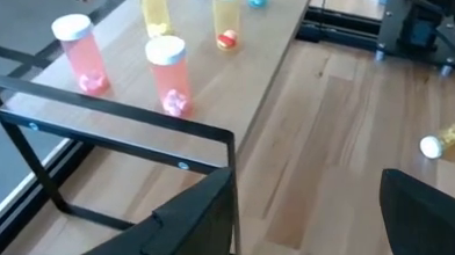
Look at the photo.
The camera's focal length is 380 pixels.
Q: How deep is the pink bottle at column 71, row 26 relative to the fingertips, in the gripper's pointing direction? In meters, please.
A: Around 0.188 meters forward.
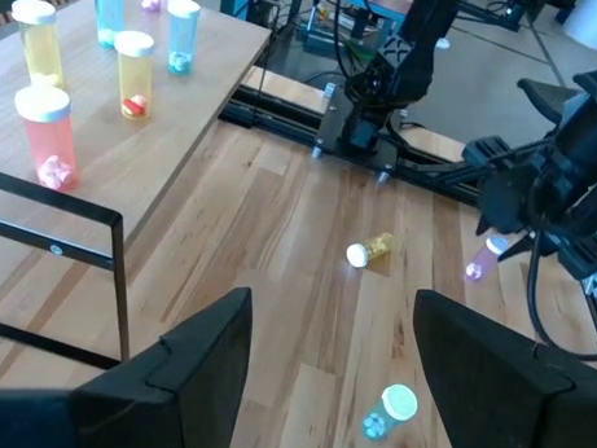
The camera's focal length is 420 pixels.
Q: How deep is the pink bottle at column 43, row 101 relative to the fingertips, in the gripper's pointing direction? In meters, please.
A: Around 0.144 meters forward.
